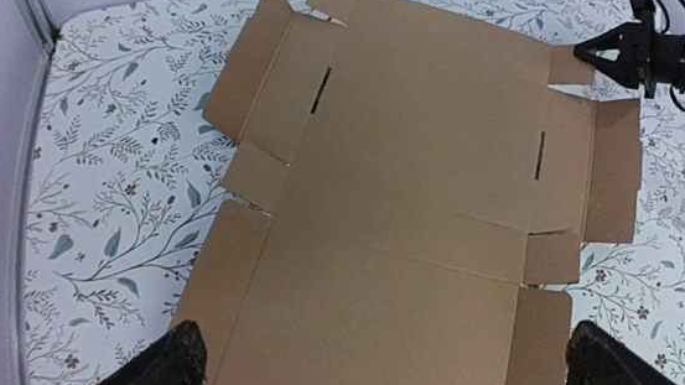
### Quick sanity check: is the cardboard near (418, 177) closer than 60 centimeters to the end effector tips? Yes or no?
yes

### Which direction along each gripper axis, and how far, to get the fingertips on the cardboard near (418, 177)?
3.0 centimeters right, 11.8 centimeters down, 28.4 centimeters forward

